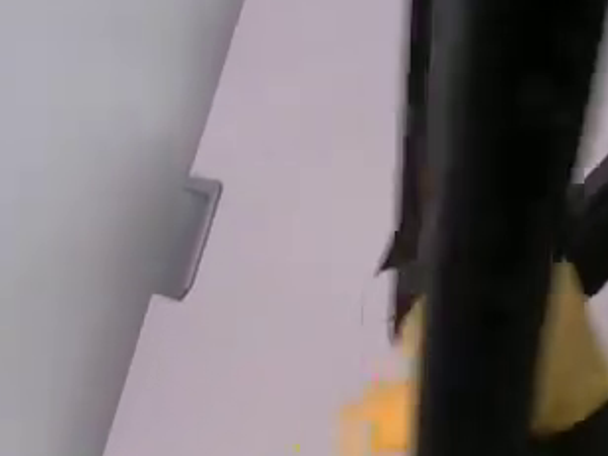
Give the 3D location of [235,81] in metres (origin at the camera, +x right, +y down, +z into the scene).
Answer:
(-0.036, -0.079, 0.428)

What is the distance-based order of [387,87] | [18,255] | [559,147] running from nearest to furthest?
[559,147] < [387,87] < [18,255]

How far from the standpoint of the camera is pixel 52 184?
40.5 centimetres

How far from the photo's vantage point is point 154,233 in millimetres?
450

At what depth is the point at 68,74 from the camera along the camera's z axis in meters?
0.402

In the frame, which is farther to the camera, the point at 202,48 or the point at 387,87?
the point at 202,48

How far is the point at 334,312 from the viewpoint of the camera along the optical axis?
1.102 feet

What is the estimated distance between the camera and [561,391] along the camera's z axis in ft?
0.219

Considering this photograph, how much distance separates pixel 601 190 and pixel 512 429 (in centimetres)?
4.7

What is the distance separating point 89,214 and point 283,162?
0.112 meters

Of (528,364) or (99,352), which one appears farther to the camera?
(99,352)

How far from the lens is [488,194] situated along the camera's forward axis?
0.162 feet

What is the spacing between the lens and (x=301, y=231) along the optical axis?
36.3 cm

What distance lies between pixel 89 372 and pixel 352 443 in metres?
0.184

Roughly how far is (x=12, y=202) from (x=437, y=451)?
1.194 feet

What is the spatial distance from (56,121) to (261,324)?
147mm

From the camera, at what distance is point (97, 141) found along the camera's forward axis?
16.45 inches

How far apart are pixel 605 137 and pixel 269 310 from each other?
17.0cm

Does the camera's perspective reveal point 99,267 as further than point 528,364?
Yes

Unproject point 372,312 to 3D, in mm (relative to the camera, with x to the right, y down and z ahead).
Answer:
(29, 36, 322)

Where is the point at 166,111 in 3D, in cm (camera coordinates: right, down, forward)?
(-7.6, -6.5, 44.4)

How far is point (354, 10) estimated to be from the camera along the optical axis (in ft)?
1.247

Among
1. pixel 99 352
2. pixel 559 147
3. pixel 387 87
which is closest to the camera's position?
pixel 559 147
